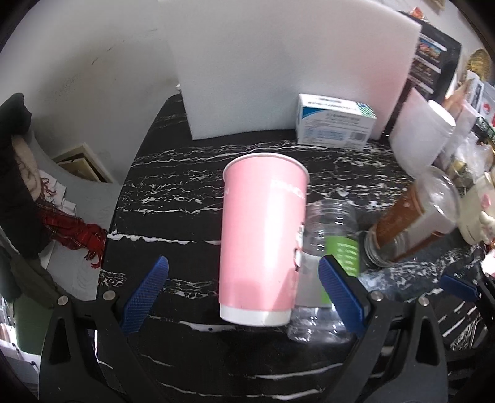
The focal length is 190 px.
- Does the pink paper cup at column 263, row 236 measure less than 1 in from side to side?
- No
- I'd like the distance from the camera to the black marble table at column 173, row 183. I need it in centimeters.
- About 26.4 cm
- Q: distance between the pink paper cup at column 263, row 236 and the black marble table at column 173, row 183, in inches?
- About 7.0 in
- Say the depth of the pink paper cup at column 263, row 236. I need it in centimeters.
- About 13.9 cm
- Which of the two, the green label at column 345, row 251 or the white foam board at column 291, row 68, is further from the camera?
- The white foam board
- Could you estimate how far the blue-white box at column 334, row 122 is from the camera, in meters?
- About 0.242 m
